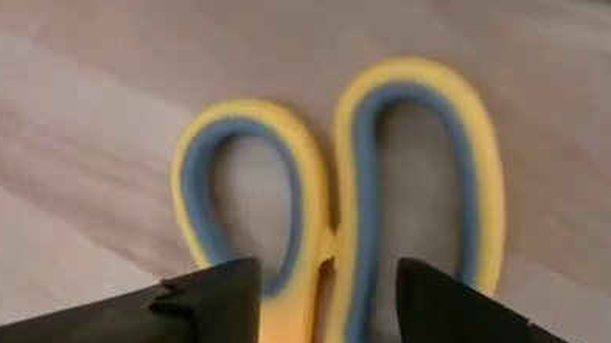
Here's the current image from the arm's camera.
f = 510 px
Depth aside, aligning with the scissors at pixel 347,238 needs a move of 0.4 cm to the right and 1.0 cm up.
